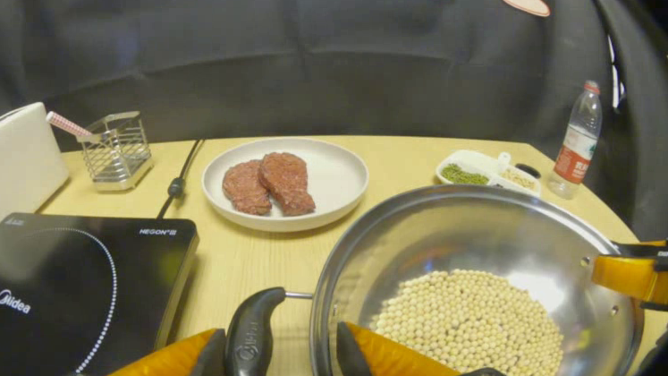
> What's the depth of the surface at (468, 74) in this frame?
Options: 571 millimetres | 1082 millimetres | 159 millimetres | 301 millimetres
571 millimetres
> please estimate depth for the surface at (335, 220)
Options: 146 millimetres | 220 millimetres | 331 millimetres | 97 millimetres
331 millimetres
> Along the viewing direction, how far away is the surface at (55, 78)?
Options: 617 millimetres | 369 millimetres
369 millimetres
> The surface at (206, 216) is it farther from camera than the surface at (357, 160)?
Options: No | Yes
No
